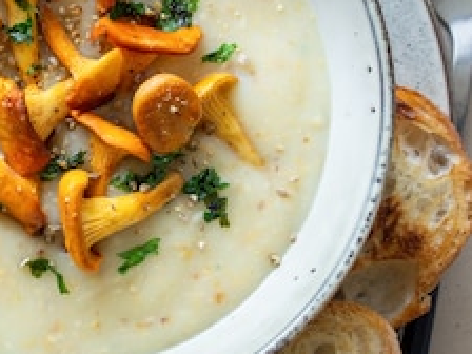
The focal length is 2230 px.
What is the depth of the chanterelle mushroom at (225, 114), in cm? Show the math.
Endpoints: (223, 72), (254, 166)
Actual span ≈ 3.0 cm
Span in pixels = √((254 - 223)² + (166 - 72)²) = 99 px
Depth = focal length × actual span / span in pixels = 2230 × 3.0 / 99 = 67.6 cm
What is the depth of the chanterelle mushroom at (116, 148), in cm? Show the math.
Endpoints: (85, 112), (104, 194)
Actual span ≈ 2.6 cm
Span in pixels = √((104 - 85)² + (194 - 112)²) = 84 px
Depth = focal length × actual span / span in pixels = 2230 × 2.6 / 84 = 69.0 cm
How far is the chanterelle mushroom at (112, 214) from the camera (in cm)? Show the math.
Endpoints: (57, 188), (180, 188)
Actual span ≈ 3.7 cm
Span in pixels = 180 - 57 = 123 px
Depth = focal length × actual span / span in pixels = 2230 × 3.7 / 123 = 67.1 cm
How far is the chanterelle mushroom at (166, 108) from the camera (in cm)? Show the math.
Endpoints: (165, 72), (165, 155)
Actual span ≈ 2.5 cm
Span in pixels = 155 - 72 = 83 px
Depth = focal length × actual span / span in pixels = 2230 × 2.5 / 83 = 67.2 cm
